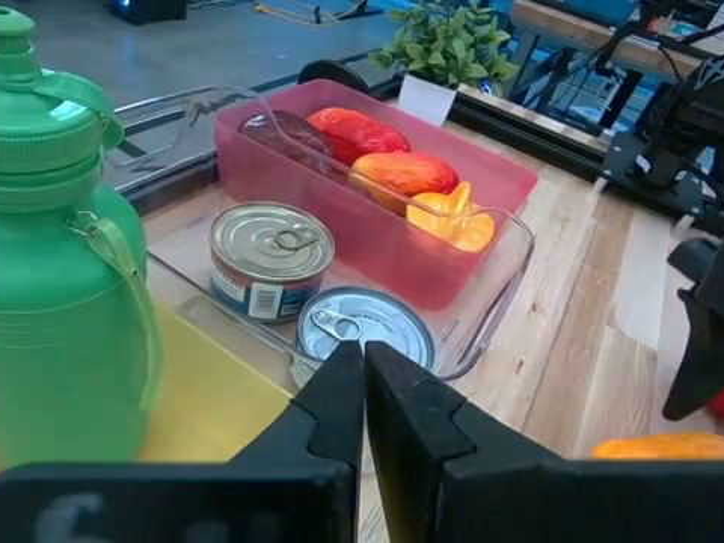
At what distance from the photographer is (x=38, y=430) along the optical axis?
18.4 centimetres

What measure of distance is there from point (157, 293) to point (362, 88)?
42.2 centimetres

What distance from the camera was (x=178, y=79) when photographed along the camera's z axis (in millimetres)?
2736

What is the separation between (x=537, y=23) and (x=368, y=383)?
210.4 centimetres

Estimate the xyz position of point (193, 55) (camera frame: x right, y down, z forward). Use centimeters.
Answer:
(-108.6, -139.5, 306.8)

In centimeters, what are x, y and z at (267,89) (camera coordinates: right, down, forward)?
(-57.1, -109.2, 290.3)

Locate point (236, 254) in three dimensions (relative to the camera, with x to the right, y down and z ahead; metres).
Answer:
(-0.083, -0.011, 0.315)

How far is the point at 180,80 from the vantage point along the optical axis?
272.3cm

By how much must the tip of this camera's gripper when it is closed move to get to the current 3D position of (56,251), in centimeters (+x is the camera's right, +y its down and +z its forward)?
(-9.9, -2.7, 3.8)

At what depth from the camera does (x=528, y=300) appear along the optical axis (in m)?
0.435

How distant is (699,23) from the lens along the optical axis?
75.42 inches

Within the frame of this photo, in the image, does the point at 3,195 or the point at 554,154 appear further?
the point at 554,154

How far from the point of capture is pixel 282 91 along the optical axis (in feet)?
1.583

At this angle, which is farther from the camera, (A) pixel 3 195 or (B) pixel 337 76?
(B) pixel 337 76

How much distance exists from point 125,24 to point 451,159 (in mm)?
3567

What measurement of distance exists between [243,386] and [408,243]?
0.177 meters

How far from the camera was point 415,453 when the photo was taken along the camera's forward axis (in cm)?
6.9

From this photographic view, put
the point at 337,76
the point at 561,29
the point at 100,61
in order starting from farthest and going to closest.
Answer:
the point at 100,61, the point at 561,29, the point at 337,76

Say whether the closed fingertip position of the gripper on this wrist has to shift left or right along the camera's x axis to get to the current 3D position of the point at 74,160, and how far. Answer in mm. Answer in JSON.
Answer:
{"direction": "left", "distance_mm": 86}

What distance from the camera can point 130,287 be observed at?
161 millimetres

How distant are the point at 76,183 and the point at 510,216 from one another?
1.166 feet

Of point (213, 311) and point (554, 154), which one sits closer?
point (213, 311)

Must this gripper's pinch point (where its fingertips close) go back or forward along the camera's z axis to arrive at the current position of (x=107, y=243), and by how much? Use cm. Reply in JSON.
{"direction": "forward", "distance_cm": 4.2}

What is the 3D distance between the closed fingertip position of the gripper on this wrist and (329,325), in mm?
196

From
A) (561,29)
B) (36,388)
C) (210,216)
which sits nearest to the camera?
(36,388)

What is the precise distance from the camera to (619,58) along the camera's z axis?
177.7 centimetres

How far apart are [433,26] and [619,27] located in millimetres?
1551
